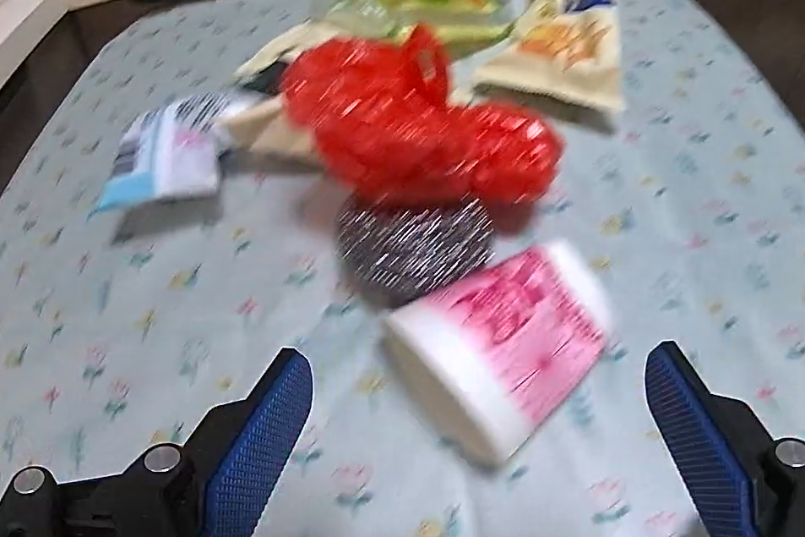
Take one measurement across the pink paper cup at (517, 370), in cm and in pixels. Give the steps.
Actual span ≈ 6.9 cm
Endpoints: (473, 273), (542, 425)
Span in pixels = √((542 − 473)² + (425 − 273)²) = 167 px
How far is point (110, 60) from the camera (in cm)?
44.2
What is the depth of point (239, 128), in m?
0.291
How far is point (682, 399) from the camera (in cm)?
9.3
